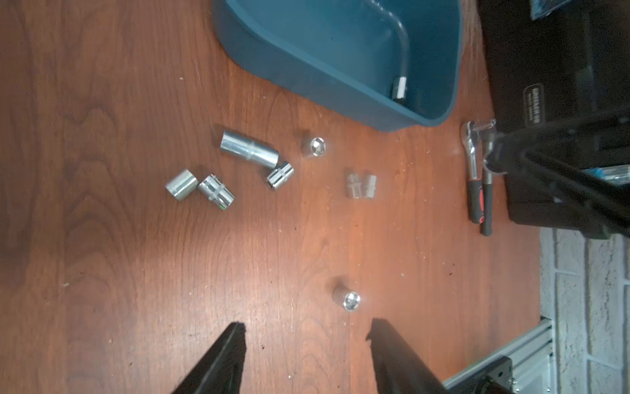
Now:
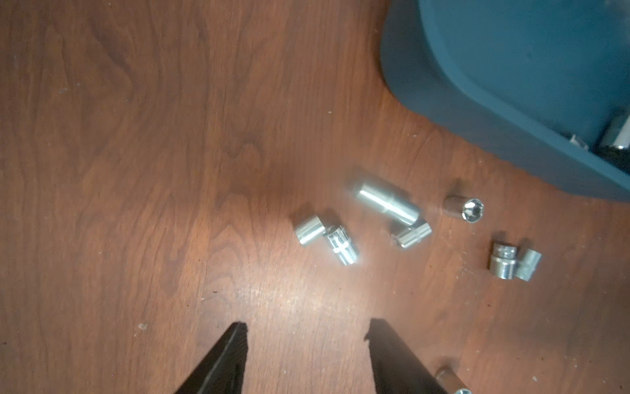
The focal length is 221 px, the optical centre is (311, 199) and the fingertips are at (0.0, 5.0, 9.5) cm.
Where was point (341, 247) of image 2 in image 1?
[216, 190]
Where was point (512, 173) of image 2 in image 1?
[345, 122]
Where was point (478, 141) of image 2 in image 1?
[309, 93]
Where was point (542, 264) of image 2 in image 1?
[382, 185]
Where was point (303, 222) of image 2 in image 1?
[174, 177]
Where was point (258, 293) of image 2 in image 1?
[139, 262]
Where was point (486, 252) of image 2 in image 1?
[343, 184]
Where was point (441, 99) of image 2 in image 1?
[266, 56]
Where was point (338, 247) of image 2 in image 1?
[214, 191]
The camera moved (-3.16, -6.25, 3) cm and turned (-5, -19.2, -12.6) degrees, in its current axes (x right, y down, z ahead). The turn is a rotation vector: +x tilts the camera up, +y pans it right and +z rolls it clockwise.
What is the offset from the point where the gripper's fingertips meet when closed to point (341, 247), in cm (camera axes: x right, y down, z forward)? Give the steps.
In image 1: (216, 190)
Lens distortion: small
With the camera's turn undone = (216, 190) rotated by (5, 19.2, 12.6) degrees = (300, 161)
Disparity in y = 161 - 247 = -86 px
Pixels from centre = 161 - 199 = -38 px
Depth = (focal length × move down - pixels from centre × move ahead) / disparity = (221 × (-6.25) - (-38) × 3) / (-86) = (-1381.25 - (-114)) / (-86) = -1267.25 / (-86) = 14.7 cm
Right of the camera ≈ 2.0 cm
Down from the camera ≈ 3.0 cm
Offset = (right, down, depth) - fingertips = (2.0, 3.0, 14.7) - (0.0, 5.0, 9.5) = (2.0, -2.0, 5.2) cm
Between the fingers? no
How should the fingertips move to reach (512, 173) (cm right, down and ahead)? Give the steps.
In image 1: (345, 122)
Lens distortion: small, but non-square pixels can throw off triangulation
Depth by eye ≈ 18.4 cm
Right of the camera = (x - centre x) × depth / focal length = (512 - 311) × 18.4 / 221 = 16.7 cm
Down from the camera = (y - centre y) × depth / focal length = (173 - 199) × 18.4 / 221 = -2.2 cm
Offset = (right, down, depth) - fingertips = (16.7, -2.2, 18.4) - (0.0, 5.0, 9.5) = (16.7, -7.2, 8.9) cm
Between the fingers? no
